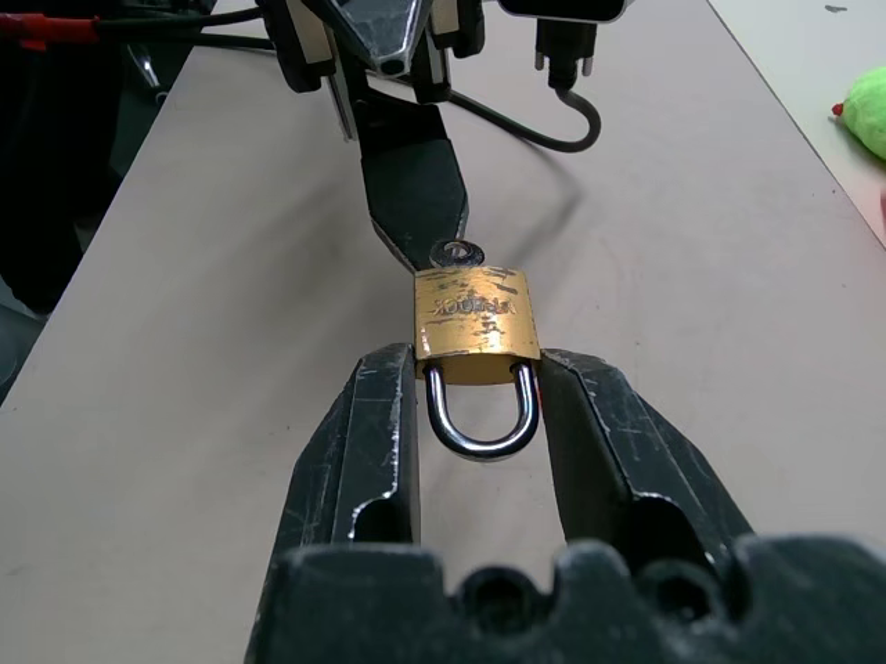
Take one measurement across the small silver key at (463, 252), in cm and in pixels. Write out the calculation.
Real size ≈ 1.4 cm
Opposite edges: (429, 254), (482, 251)
Size in the image = √((482 - 429)² + (254 - 251)²) = 53 px
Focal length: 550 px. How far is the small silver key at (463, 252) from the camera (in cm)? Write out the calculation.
Depth = focal length × real size / size in the image = 550 × 1.4 / 53 = 14.5 cm
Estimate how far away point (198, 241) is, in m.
0.223
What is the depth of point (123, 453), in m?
0.167
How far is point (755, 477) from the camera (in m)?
0.207
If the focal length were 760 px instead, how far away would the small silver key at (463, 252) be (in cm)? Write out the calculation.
Depth = focal length × real size / size in the image = 760 × 1.4 / 53 = 20.1 cm
